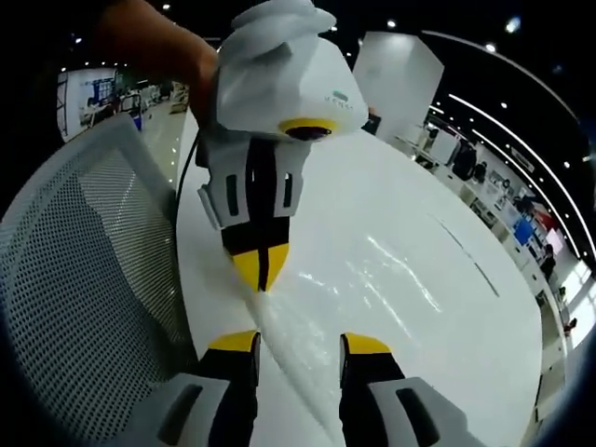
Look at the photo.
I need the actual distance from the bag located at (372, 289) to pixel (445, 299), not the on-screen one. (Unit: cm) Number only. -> 15.4
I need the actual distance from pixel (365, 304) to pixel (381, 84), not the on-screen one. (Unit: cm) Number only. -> 271.8
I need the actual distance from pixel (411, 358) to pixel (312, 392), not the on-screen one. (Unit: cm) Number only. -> 12.1
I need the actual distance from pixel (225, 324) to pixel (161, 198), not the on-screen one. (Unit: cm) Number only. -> 20.6
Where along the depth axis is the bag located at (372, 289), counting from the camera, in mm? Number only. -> 226
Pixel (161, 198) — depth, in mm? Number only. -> 233
